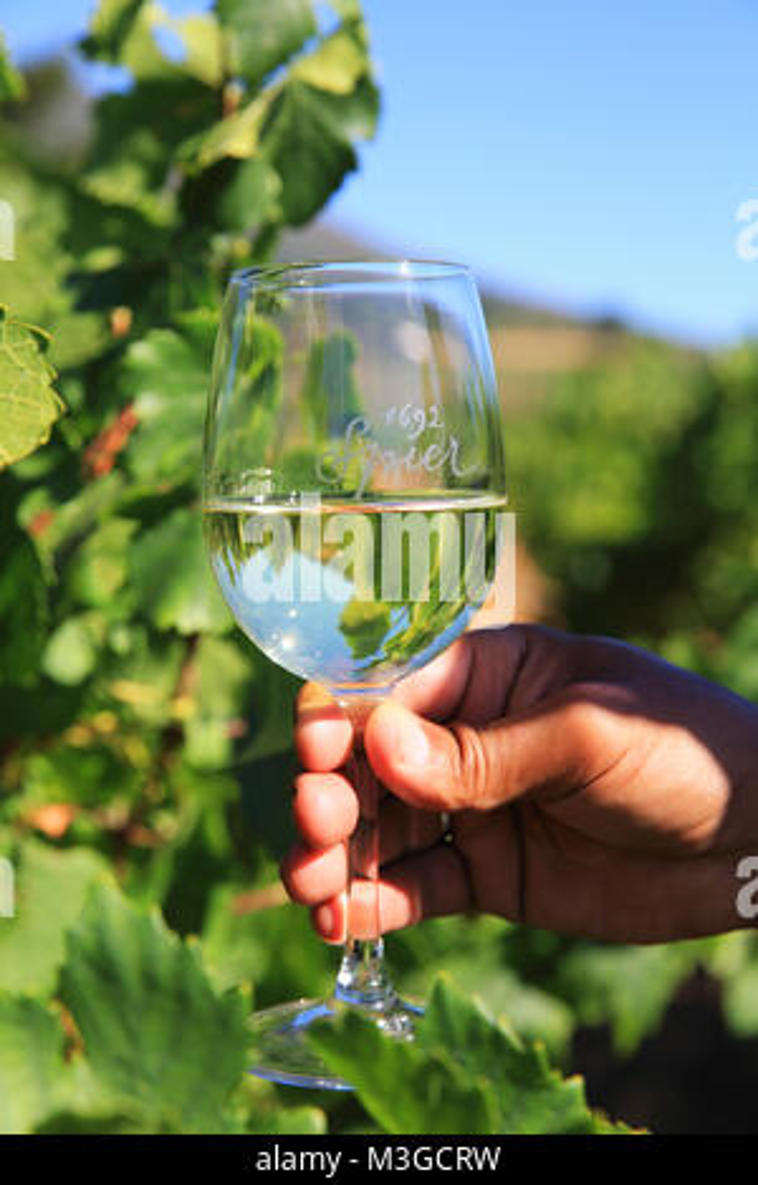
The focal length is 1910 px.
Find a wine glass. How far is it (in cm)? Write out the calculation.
Pixel: (354, 526)
Edges: (339, 1087), (362, 269)
Apparent size = sqrt((362 - 339)^2 + (1087 - 269)^2) = 818 px
True size ≈ 21.1 cm
Distance = focal length * true size / apparent size = 1910 * 21.1 / 818 = 49.3 cm
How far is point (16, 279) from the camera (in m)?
0.66
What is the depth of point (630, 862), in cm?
67.5
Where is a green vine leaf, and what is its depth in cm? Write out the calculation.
Pixel: (152, 1016)
Edges: (89, 900), (218, 1130)
Apparent size = sqrt((218 - 89)^2 + (1130 - 900)^2) = 264 px
True size ≈ 5.1 cm
Distance = focal length * true size / apparent size = 1910 * 5.1 / 264 = 36.9 cm
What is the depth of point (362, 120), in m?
0.59
